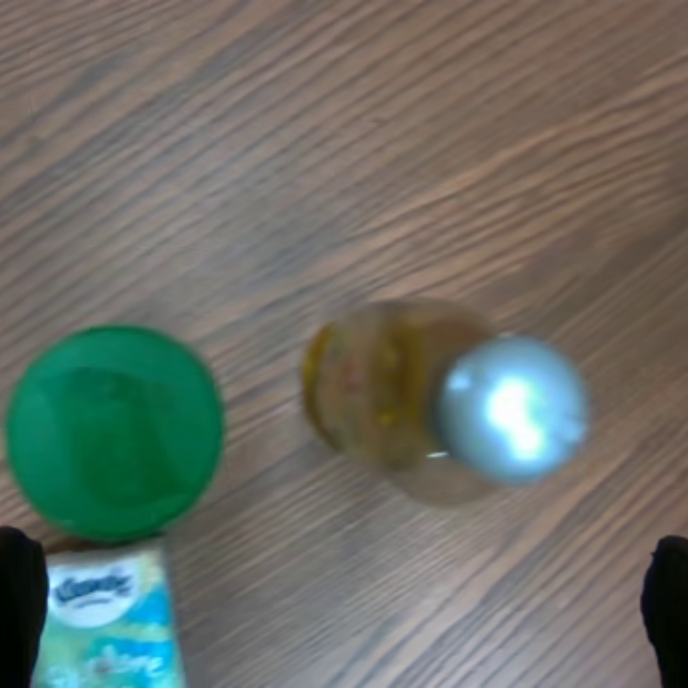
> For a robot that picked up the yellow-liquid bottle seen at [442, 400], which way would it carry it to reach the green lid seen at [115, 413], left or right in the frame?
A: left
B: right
A
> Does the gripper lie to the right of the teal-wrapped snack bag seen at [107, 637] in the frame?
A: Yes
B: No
A
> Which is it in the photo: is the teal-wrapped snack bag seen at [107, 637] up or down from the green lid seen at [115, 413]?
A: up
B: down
B
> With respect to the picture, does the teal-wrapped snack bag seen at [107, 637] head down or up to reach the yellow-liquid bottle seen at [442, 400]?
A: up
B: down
A
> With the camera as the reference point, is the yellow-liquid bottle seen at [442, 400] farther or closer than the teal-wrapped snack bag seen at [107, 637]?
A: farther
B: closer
B
